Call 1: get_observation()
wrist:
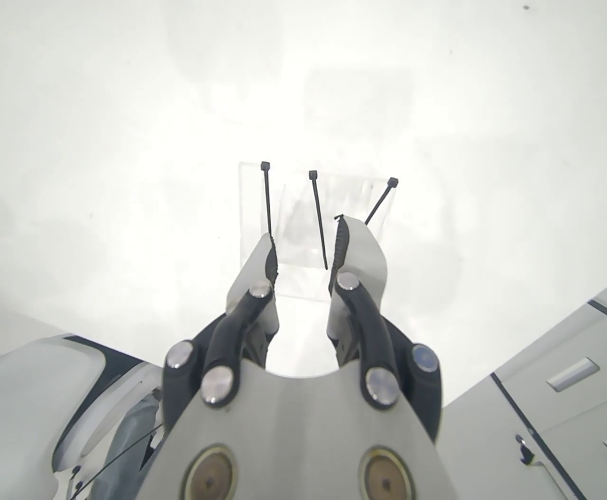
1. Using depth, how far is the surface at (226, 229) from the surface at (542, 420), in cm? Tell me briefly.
107.8 cm or so.
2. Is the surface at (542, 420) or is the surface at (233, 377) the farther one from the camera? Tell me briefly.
The surface at (542, 420) lies farther out.
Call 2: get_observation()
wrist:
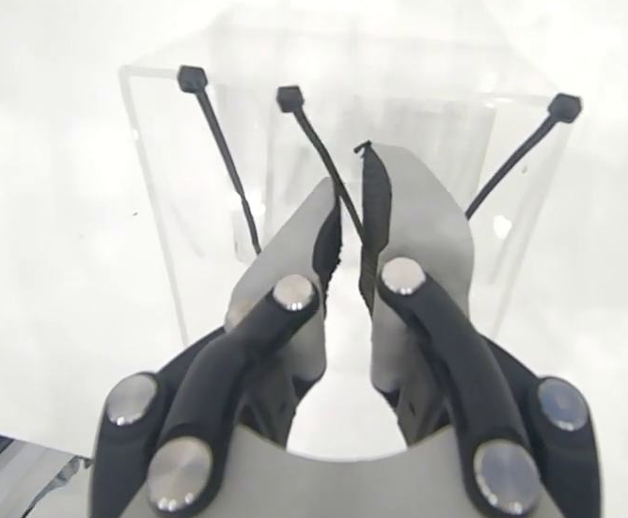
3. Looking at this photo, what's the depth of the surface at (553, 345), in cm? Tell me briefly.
The surface at (553, 345) sits about 17.3 cm away.
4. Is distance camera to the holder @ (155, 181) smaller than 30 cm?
Yes.
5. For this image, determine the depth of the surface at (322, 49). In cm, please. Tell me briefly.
Roughly 11.0 cm from the viewpoint.
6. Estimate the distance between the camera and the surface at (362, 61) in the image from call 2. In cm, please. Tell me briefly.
Roughly 11.0 cm.
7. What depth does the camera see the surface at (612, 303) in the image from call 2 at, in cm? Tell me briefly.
15.3 cm, roughly.
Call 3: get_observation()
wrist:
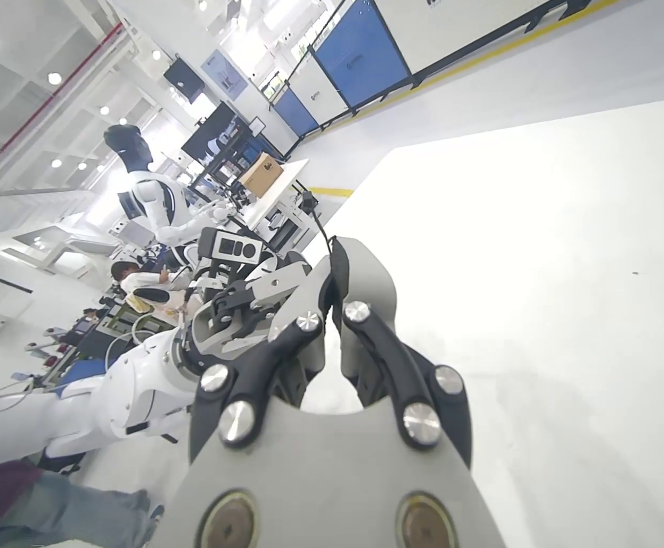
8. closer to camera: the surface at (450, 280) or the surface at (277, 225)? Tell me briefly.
It's the surface at (450, 280).
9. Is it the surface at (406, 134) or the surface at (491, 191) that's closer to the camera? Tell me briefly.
The surface at (491, 191) is nearer.
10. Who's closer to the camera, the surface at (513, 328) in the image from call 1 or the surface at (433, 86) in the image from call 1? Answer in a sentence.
I'd say the surface at (433, 86) in the image from call 1.
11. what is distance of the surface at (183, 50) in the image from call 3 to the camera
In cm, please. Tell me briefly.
Around 371.5 cm.
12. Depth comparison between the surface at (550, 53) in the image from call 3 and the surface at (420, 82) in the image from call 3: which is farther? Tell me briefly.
the surface at (420, 82) in the image from call 3
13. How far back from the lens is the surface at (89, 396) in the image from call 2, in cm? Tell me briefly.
Somewhere near 25.3 cm.
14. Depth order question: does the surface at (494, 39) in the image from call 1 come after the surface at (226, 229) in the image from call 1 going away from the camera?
No.
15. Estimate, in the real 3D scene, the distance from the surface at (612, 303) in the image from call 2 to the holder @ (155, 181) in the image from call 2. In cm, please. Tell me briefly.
17.3 cm
